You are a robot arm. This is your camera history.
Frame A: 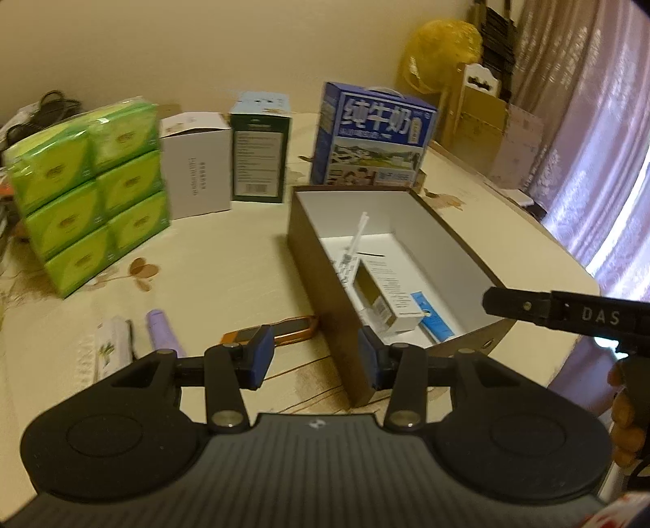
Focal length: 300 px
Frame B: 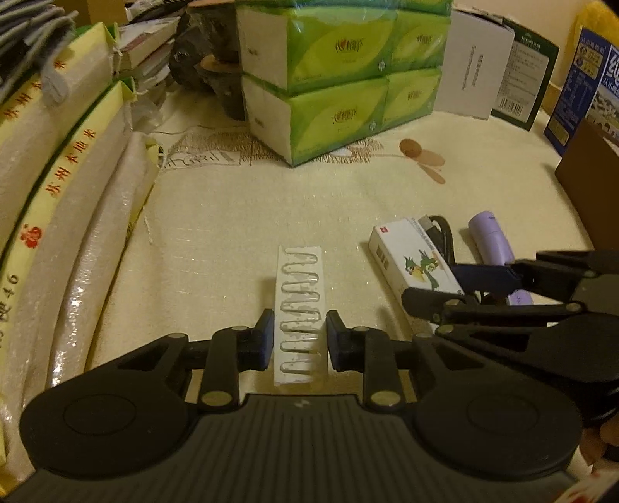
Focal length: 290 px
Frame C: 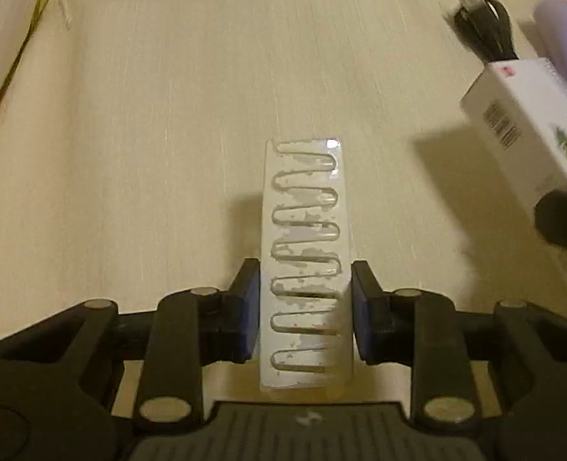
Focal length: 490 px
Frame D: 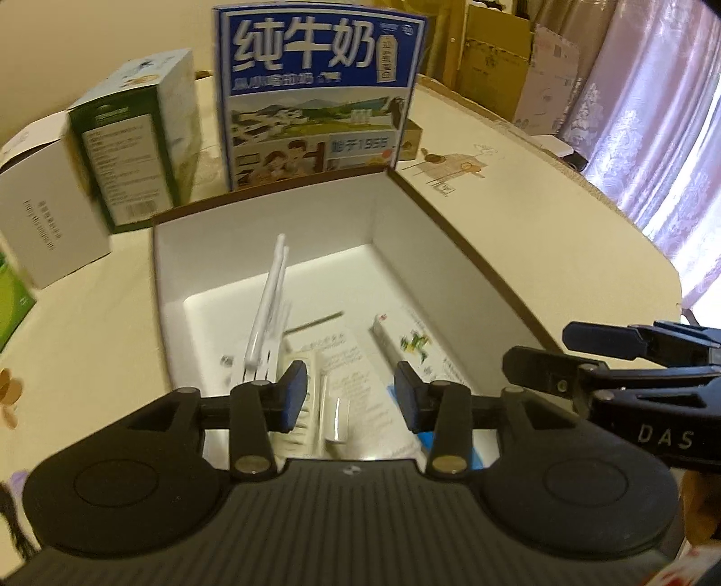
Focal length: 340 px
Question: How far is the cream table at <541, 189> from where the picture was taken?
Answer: roughly 60.8 cm

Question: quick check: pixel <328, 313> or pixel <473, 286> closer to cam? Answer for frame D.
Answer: pixel <473, 286>

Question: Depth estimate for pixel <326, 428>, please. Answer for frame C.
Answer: roughly 6.2 cm

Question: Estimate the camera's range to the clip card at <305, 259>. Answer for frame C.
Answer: roughly 14.4 cm

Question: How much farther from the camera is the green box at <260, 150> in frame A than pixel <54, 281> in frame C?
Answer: 39.2 cm

